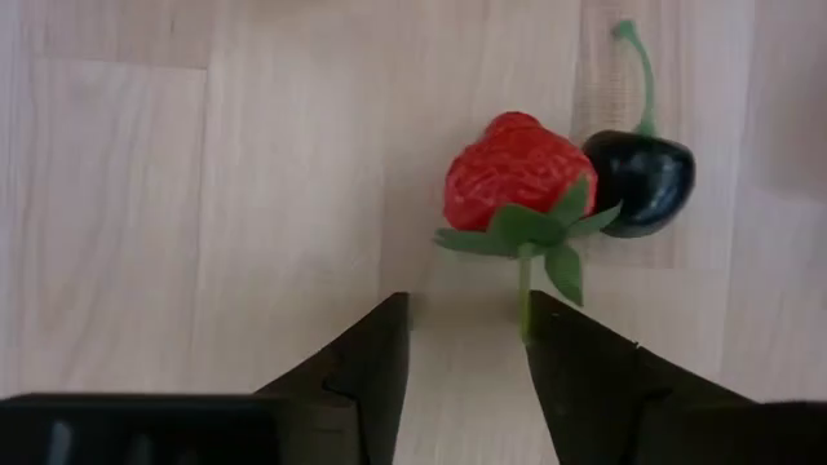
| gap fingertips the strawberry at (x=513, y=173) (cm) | 4 |
